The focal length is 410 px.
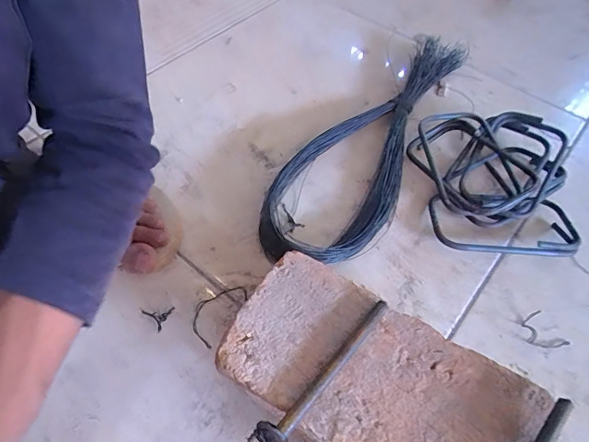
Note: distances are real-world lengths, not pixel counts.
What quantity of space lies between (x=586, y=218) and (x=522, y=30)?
0.33 m

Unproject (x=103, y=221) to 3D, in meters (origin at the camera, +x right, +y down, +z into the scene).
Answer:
(-0.118, 0.000, 0.252)

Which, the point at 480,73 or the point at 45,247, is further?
the point at 480,73

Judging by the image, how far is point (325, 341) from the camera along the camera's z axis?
274 mm

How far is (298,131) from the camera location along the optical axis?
518 mm

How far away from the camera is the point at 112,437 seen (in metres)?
0.32

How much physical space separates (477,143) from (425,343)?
0.29 metres

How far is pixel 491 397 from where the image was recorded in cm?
25.9

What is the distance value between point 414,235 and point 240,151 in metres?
0.22

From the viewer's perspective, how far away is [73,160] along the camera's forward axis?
0.25m

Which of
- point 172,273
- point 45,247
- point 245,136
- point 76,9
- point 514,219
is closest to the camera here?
point 76,9

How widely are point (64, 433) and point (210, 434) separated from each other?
0.11m

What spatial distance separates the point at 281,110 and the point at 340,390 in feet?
1.24

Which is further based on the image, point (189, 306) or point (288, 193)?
point (288, 193)

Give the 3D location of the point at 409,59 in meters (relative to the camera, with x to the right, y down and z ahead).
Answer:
(0.155, -0.218, 0.574)

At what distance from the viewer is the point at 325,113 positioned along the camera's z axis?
21.15 inches

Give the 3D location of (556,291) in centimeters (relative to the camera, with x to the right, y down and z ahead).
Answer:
(25.7, 6.9, 41.4)

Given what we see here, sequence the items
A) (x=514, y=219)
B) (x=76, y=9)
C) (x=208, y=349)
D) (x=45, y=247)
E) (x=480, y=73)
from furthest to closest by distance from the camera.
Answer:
(x=480, y=73) → (x=514, y=219) → (x=208, y=349) → (x=45, y=247) → (x=76, y=9)

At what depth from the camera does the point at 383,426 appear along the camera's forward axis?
247mm

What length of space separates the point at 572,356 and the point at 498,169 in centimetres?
20.2

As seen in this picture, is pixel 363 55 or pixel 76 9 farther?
pixel 363 55

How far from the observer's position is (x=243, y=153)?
0.50 m

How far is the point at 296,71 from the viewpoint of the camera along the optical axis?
0.58 metres
